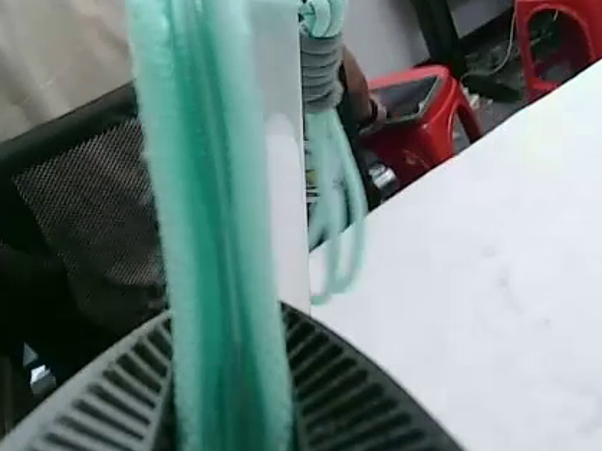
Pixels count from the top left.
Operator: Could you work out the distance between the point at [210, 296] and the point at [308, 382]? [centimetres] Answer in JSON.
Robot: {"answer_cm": 2.0}
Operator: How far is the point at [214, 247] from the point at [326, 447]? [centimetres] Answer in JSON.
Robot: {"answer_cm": 3.3}
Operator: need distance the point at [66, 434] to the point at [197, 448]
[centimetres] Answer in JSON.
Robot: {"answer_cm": 2.0}
